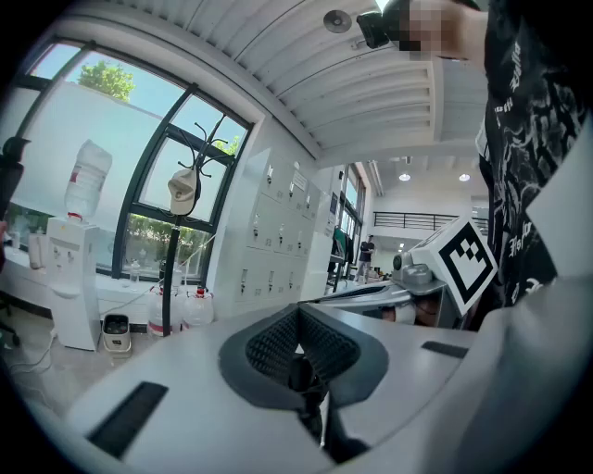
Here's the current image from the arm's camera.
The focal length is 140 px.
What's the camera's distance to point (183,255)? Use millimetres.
About 1277 mm.
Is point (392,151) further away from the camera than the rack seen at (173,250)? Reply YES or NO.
YES
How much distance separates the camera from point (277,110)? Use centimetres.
I'd say 148.5 cm.
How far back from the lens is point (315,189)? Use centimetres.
165.4 cm.
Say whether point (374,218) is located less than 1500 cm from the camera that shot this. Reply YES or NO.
YES
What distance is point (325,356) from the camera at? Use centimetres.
Depth: 7.1 cm.
